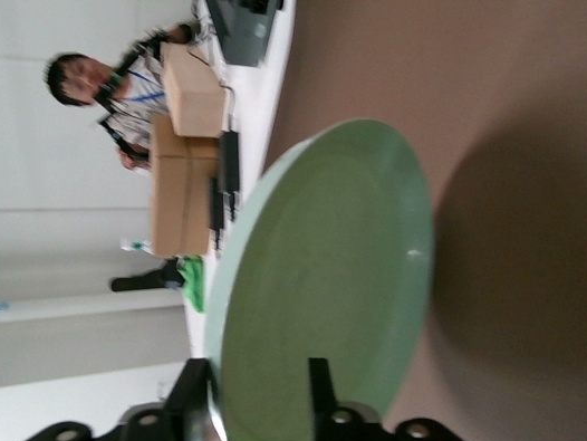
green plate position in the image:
(336,283)
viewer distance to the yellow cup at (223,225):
can't see any yellow cup
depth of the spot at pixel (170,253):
102.3 cm
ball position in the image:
not found
